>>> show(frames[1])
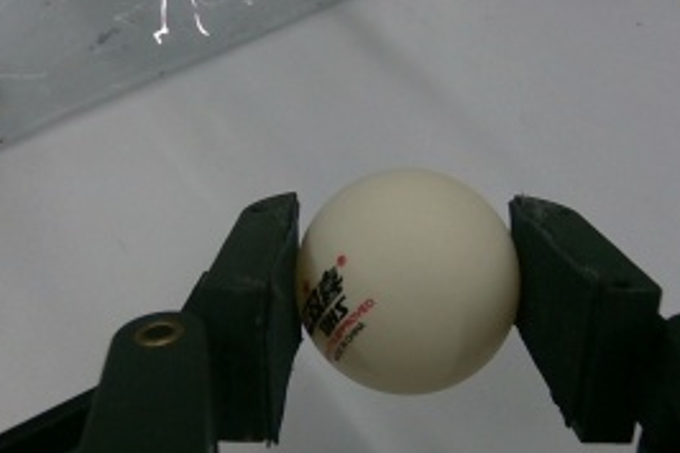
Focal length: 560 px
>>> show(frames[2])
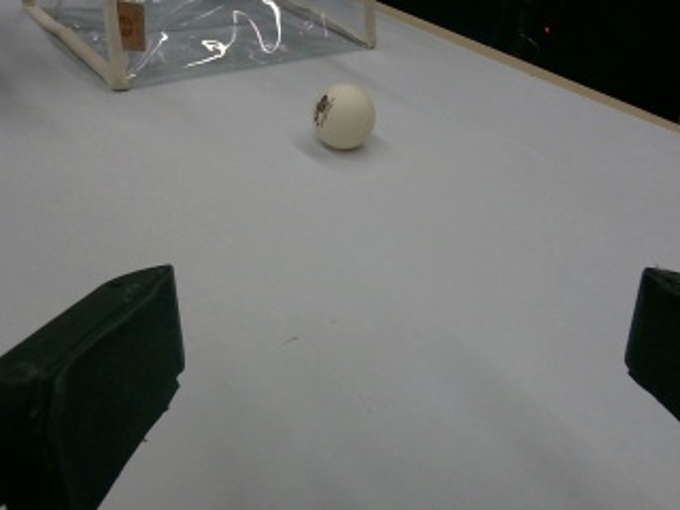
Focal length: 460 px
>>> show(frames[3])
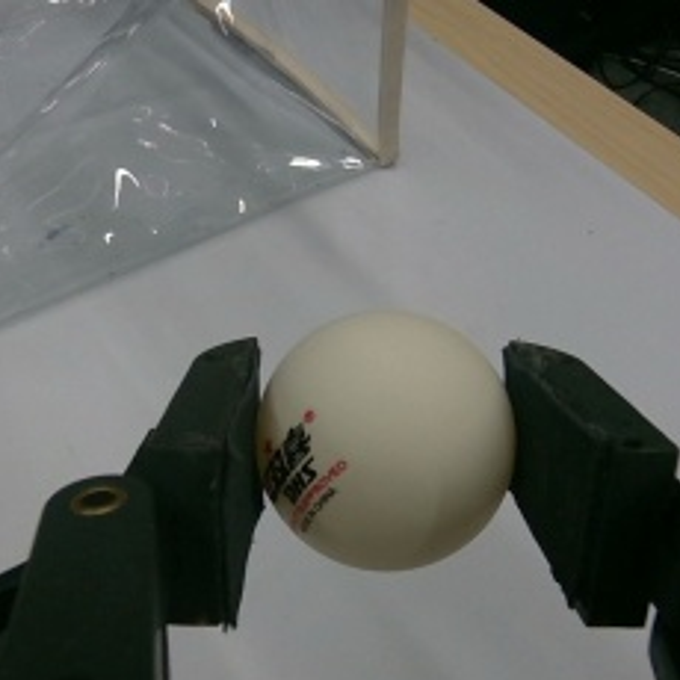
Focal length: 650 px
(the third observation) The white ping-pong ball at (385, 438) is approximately 3 cm in width.
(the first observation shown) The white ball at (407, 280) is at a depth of 7 cm.
